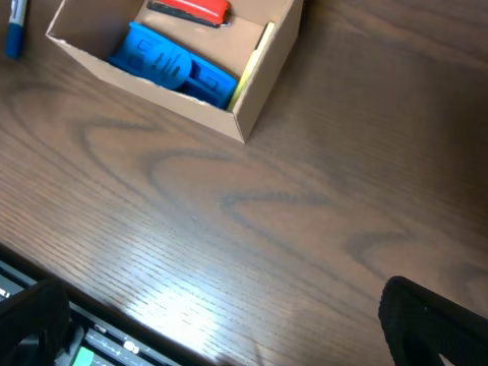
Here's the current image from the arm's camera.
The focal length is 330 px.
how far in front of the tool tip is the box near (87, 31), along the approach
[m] 0.297 m
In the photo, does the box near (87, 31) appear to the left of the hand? yes
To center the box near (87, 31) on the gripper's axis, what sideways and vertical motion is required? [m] left: 0.139 m, up: 0.072 m
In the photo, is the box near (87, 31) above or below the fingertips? above
